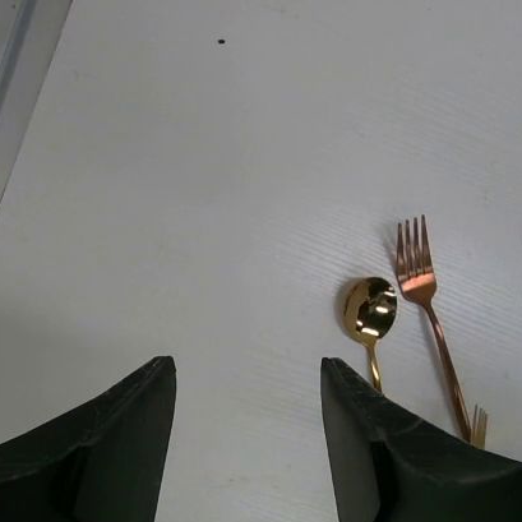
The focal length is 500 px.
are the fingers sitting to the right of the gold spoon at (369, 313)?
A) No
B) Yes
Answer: A
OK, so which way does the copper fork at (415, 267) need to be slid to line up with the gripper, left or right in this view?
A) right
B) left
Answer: B
